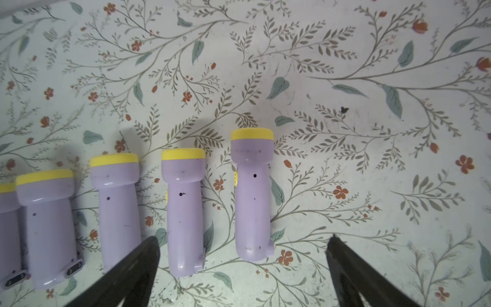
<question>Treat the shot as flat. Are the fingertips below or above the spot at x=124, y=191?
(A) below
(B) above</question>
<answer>(A)</answer>
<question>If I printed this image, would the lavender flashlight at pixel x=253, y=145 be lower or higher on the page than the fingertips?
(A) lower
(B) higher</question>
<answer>(B)</answer>
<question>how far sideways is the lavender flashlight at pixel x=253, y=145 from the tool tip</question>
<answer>right: 0.8 centimeters</answer>
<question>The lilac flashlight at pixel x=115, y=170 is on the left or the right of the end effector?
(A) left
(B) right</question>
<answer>(A)</answer>
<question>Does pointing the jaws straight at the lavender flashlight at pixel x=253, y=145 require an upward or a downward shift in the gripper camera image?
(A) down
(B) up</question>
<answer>(B)</answer>
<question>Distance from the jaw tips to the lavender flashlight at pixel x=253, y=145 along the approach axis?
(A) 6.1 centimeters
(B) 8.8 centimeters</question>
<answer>(B)</answer>
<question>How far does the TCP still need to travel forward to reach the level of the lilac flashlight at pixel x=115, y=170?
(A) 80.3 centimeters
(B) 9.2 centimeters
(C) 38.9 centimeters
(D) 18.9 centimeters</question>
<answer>(B)</answer>
